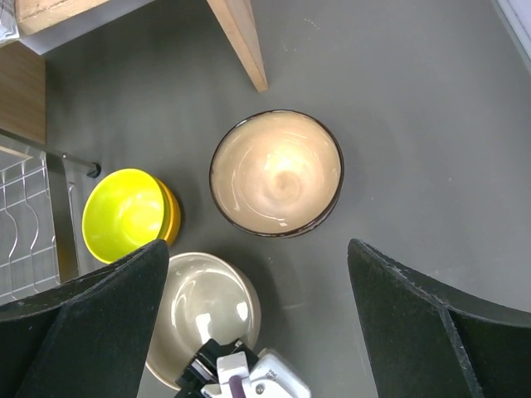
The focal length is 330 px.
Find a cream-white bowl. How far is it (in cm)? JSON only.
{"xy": [277, 167], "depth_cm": 36.7}
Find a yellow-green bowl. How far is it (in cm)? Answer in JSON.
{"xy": [124, 207], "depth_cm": 41.9}
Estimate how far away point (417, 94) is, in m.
0.391
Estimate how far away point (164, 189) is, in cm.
38.5
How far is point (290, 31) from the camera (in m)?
0.456
